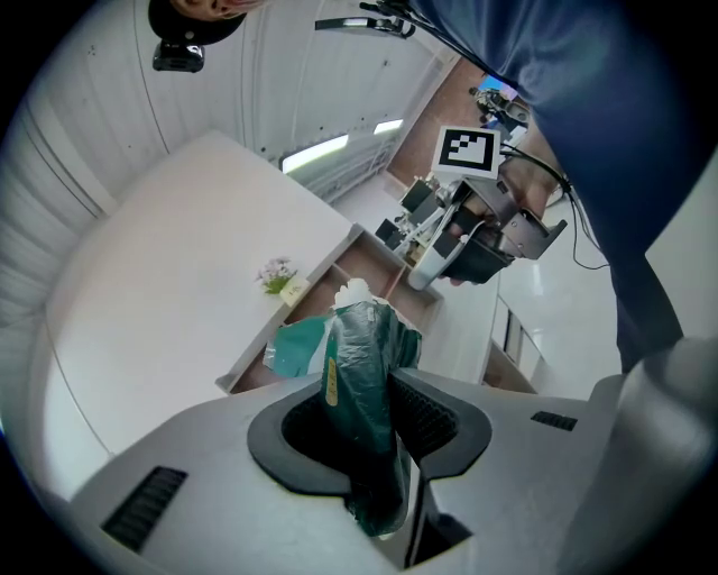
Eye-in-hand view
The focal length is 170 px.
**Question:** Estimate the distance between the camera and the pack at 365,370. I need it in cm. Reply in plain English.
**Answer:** Roughly 8.8 cm.

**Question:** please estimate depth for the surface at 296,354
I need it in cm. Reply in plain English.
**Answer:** Looks like 12.0 cm.

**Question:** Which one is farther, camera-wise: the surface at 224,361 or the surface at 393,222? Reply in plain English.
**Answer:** That's the surface at 393,222.

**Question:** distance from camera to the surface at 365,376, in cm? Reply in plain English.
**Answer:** The camera is 8.7 cm from the surface at 365,376.

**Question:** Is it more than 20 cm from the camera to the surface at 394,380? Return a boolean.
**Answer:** False

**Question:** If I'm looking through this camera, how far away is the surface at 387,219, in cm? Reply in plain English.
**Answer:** Around 350.6 cm.

